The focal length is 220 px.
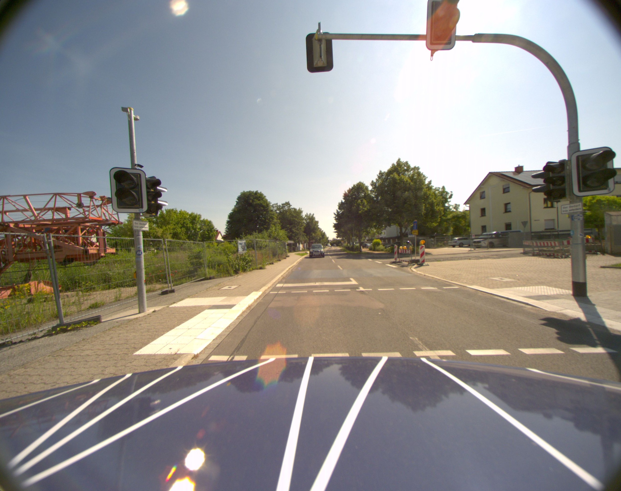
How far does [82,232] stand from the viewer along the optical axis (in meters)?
8.15

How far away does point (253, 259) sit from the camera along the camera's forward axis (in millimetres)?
14912

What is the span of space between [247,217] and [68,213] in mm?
39152

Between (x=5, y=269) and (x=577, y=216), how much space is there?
3414 cm

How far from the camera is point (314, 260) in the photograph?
22227mm

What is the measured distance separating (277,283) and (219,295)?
2813 mm

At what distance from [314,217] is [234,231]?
24664mm

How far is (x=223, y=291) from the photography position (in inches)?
315

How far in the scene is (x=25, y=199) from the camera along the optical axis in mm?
7668

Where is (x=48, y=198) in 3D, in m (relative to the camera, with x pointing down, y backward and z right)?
(-1.76, -7.72, -9.34)

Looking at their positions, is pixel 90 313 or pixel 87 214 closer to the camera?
pixel 90 313

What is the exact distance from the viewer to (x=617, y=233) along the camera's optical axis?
40.3ft

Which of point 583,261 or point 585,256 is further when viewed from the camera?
point 585,256

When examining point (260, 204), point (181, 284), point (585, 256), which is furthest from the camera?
point (260, 204)

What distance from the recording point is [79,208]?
7779 mm

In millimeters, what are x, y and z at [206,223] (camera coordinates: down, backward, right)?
(-6968, -62739, -30282)

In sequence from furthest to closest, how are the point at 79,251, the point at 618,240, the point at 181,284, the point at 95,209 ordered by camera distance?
1. the point at 618,240
2. the point at 181,284
3. the point at 95,209
4. the point at 79,251

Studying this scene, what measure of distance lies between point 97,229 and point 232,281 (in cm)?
531

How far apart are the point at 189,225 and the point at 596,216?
221 feet

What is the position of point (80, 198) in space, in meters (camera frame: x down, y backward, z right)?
(-1.79, -7.97, -8.46)

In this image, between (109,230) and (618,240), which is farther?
(618,240)

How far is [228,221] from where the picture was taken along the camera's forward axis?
200ft

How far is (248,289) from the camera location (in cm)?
835
